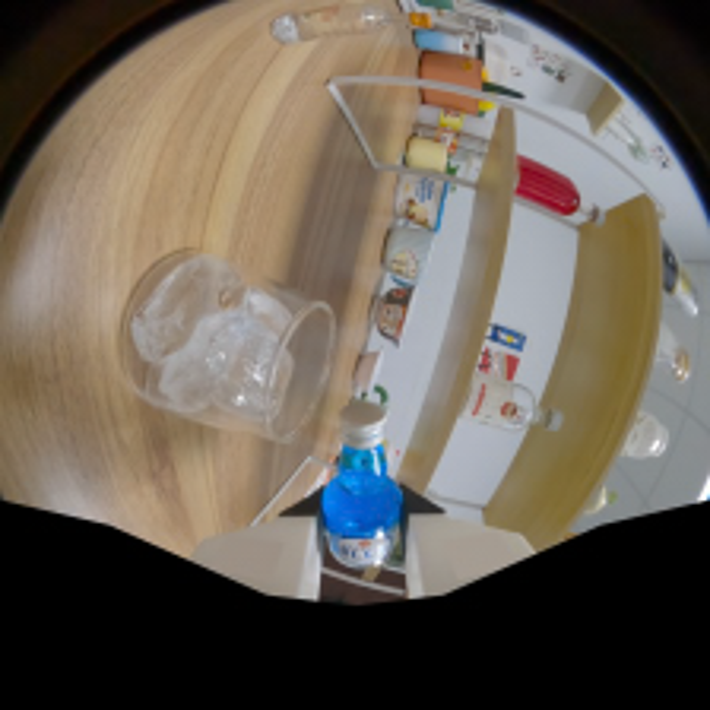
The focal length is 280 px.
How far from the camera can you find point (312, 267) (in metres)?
0.264

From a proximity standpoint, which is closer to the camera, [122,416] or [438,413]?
[122,416]

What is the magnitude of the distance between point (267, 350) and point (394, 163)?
1.675 feet

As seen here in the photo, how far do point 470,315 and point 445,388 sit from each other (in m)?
0.059

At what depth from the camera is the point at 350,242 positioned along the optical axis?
348mm

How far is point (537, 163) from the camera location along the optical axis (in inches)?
5.30

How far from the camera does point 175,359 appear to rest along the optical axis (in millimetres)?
93

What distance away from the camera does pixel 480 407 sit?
0.182 m

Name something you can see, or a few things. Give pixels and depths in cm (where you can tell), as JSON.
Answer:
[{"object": "clear glass", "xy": [229, 340]}, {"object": "red bottle", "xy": [546, 185], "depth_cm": 13.7}, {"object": "wooden table", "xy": [175, 144]}, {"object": "two-level wooden shelf", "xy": [496, 175], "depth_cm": 14.9}]

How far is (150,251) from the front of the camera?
92mm

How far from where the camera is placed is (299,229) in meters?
0.217

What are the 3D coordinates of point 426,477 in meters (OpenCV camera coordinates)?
(0.052, 0.088, 0.184)

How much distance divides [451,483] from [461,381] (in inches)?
94.00

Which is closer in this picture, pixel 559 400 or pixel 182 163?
pixel 182 163

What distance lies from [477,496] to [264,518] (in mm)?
2411

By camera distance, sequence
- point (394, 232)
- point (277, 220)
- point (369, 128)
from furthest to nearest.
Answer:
point (394, 232) → point (369, 128) → point (277, 220)

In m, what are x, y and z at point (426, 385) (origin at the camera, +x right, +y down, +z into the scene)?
(0.537, 0.213, 2.040)

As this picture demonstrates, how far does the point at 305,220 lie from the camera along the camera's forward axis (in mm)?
220
